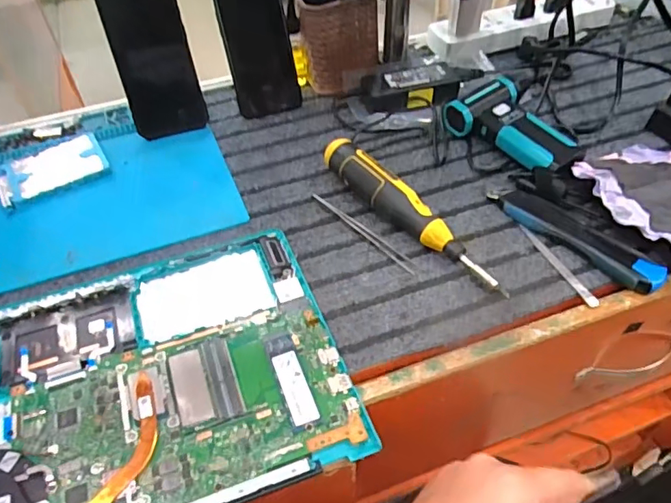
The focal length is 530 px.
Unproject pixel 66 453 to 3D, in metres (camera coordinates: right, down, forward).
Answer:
(-0.186, 0.140, 0.355)

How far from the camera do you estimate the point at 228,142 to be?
0.607 metres

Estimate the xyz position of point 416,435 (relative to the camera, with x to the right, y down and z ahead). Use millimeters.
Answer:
(79, 178, 502)

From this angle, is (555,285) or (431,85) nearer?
(555,285)

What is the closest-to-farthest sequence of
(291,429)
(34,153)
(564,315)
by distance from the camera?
(291,429) → (564,315) → (34,153)

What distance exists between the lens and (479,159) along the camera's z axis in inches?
22.53

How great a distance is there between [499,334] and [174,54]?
1.495 ft

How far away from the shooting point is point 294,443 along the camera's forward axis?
1.172 ft

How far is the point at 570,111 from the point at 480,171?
0.549 feet

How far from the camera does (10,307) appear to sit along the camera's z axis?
1.480 feet

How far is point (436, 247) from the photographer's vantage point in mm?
466

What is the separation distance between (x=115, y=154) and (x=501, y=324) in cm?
44.4

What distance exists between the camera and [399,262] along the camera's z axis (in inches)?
18.58

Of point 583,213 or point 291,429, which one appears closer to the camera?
point 291,429

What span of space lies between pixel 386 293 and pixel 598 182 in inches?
8.24

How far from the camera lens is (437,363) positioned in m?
0.404

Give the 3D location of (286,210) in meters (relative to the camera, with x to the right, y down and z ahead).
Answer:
(-0.048, -0.040, 0.525)

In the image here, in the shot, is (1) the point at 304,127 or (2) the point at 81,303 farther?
(1) the point at 304,127

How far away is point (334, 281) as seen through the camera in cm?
46.2

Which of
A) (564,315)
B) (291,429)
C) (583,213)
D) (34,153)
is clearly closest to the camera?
(291,429)

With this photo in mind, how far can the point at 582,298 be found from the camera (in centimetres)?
44.1

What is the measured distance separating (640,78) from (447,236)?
0.418m

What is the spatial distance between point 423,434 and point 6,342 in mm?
379
